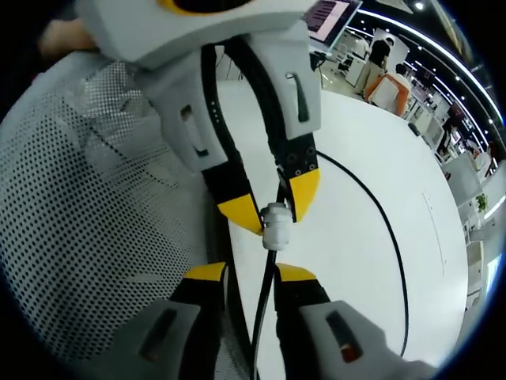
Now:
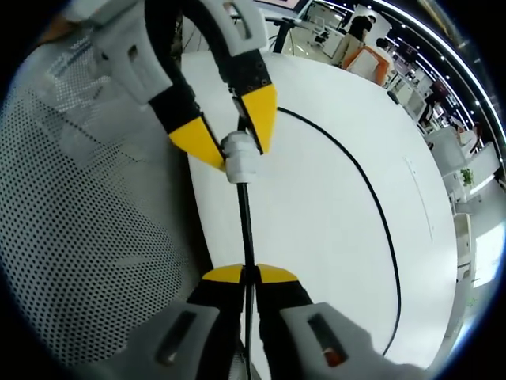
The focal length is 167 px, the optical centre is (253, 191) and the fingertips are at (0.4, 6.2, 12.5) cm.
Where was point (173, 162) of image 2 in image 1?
[201, 190]
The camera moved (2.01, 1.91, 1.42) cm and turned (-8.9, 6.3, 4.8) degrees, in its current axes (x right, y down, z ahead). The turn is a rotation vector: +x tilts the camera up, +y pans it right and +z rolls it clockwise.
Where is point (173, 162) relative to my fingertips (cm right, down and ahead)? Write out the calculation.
Match in image 1: (201, 190)
Lens distortion: too large to triangulate
Depth ≈ 19.6 cm
Right of the camera ≈ -10.3 cm
Down from the camera ≈ -3.8 cm
From the fingertips = (right, down, depth) − fingertips = (-10.3, -3.8, 19.6) − (0.4, 6.2, 12.5) = (-10.7, -10.0, 7.1) cm
If I closed now, would that point be between the fingertips? no
